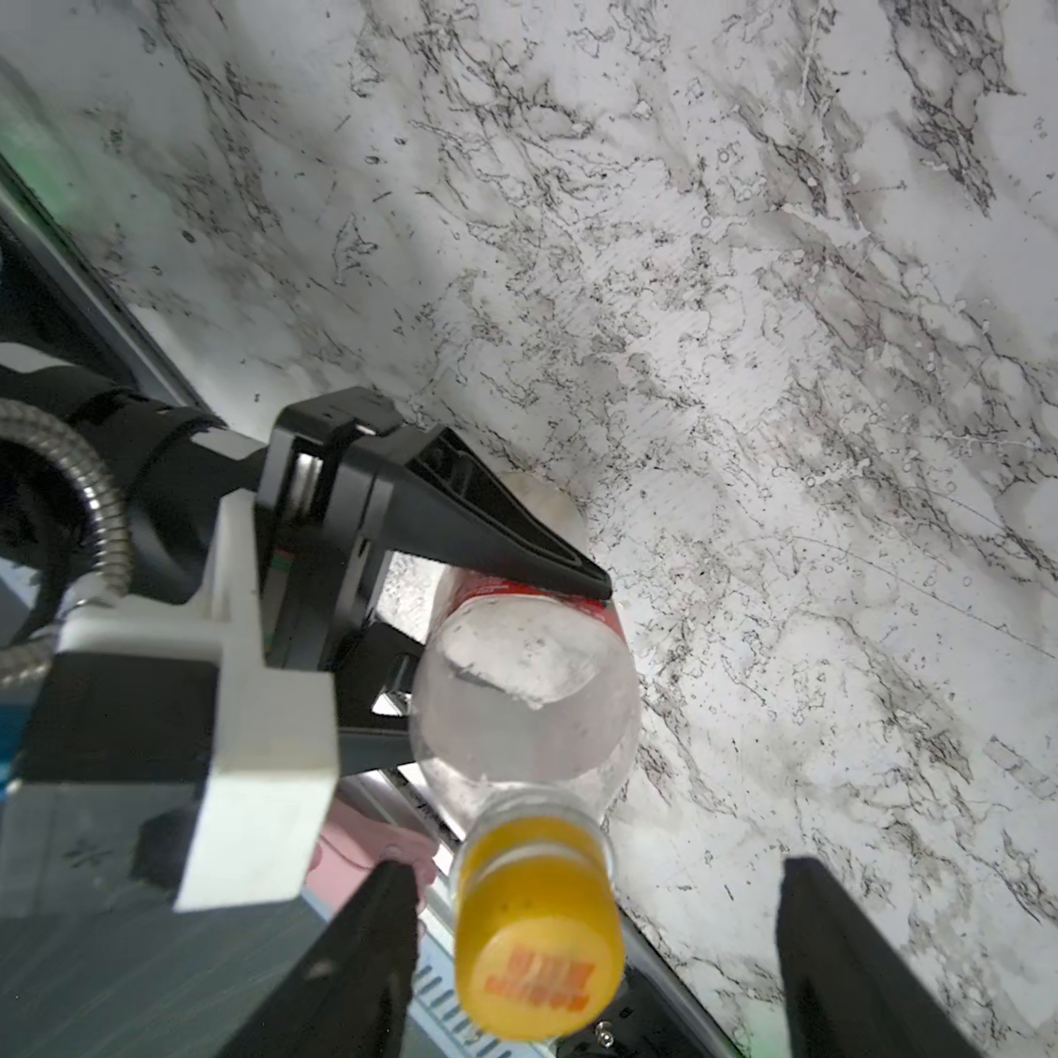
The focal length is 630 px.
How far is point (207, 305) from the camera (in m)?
0.304
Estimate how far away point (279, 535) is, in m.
0.172
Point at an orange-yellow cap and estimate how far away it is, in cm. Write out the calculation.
Position in the image: (539, 938)
Edge pixels: (455, 933), (619, 922)
Size in pixels = sqrt((619 - 455)^2 + (933 - 922)^2) = 164 px
Real size ≈ 2.7 cm
Depth = focal length * real size / size in pixels = 630 * 2.7 / 164 = 10.4 cm
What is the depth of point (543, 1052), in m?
0.379
